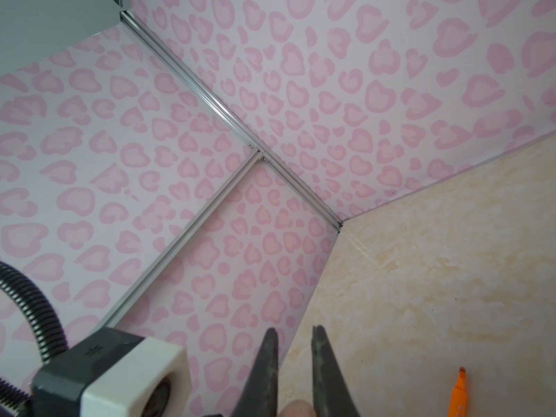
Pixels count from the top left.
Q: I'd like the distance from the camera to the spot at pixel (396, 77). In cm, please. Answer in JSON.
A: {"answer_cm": 49.1}
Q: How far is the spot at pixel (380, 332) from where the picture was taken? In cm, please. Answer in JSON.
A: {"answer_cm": 41.7}
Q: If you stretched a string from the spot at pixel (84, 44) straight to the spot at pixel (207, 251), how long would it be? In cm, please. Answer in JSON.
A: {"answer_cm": 64.9}
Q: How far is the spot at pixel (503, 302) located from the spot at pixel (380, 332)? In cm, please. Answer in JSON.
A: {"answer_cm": 19.4}
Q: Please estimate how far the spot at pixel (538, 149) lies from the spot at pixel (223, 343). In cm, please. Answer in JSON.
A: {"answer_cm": 79.1}
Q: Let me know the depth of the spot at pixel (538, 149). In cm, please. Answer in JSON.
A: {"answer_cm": 38.7}
